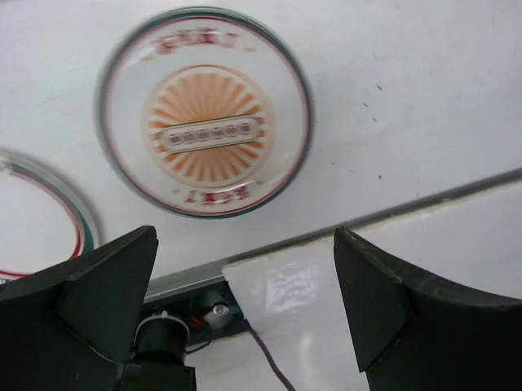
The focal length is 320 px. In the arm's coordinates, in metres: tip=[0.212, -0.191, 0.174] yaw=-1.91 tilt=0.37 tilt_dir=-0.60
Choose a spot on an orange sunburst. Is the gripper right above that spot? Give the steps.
Orange sunburst: pixel (204, 134)
Where the gripper would land: (233, 125)
Offset right in the picture ≈ -0.027 m
Offset up in the picture ≈ -0.007 m
Picture right, in the arm's axes = (cos(yaw), sin(yaw)) = (cos(-1.91), sin(-1.91)) = (-0.333, -0.943)
Picture up, in the arm's axes = (-sin(yaw), cos(yaw)) = (0.943, -0.333)
Move = offset right × picture right + offset up × picture up = -0.027 × (-0.333, -0.943) + (-0.007) × (0.943, -0.333) = (0.002, 0.028) m
New position = tip + move = (0.212, -0.191) + (0.002, 0.028) = (0.214, -0.163) m
Length of the move = √(0.002² + 0.028²) = 0.028 m
Lined up (within 0.02 m)? 0.028 ≥ 0.02, so no
